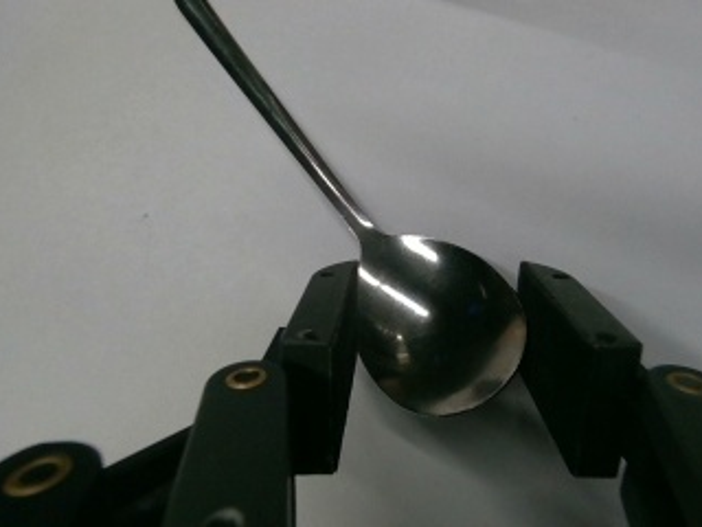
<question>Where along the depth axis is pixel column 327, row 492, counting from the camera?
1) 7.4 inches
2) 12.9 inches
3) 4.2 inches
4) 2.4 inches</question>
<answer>3</answer>
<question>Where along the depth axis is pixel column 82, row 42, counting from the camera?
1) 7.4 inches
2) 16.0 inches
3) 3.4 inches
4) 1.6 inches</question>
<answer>1</answer>
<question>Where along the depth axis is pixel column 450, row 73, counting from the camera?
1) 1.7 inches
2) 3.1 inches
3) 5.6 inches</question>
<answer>3</answer>
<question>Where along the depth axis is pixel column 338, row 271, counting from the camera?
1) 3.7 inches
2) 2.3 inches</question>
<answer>1</answer>
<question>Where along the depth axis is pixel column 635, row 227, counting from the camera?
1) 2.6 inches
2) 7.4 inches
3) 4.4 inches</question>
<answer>3</answer>
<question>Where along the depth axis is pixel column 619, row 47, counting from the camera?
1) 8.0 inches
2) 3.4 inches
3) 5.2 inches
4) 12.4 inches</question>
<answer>3</answer>
